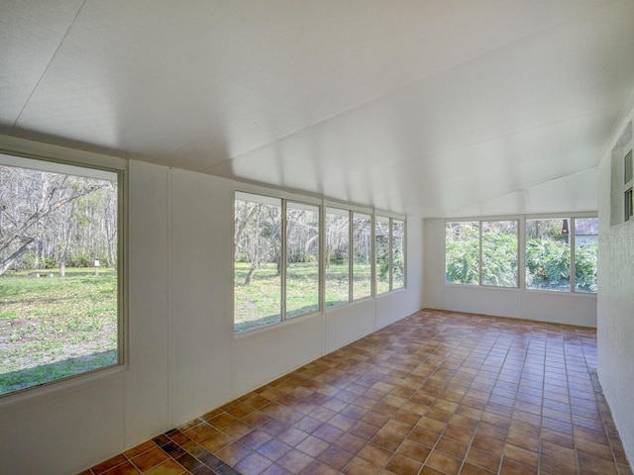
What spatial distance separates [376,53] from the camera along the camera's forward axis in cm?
141

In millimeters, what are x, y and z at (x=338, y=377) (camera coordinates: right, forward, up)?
(251, 3805, -1654)

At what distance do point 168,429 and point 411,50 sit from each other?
125 inches

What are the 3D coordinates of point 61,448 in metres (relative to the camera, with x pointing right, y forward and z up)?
(-1.65, 2.09, -1.37)

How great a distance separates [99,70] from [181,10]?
51cm

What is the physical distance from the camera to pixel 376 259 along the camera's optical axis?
6.02 metres

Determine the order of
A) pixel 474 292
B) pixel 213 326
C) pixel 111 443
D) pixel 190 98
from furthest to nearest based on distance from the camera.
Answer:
1. pixel 474 292
2. pixel 213 326
3. pixel 111 443
4. pixel 190 98

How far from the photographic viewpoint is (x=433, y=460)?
233 centimetres

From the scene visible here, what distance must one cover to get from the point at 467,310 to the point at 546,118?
6018mm

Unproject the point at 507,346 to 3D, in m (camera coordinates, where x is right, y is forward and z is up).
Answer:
(2.96, 5.00, -1.70)

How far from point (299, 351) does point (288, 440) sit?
1.55m

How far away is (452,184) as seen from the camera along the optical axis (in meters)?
4.44

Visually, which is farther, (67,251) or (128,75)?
(67,251)

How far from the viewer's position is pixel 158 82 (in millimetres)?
1442

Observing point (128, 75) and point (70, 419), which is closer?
point (128, 75)

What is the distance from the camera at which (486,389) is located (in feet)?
11.5

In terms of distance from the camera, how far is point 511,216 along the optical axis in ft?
23.0

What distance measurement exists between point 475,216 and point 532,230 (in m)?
1.15

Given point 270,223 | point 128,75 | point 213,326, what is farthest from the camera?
point 270,223

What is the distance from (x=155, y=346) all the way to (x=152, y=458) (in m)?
0.77

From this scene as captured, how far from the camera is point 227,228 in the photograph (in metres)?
3.16

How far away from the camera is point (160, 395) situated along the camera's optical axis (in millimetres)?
2623
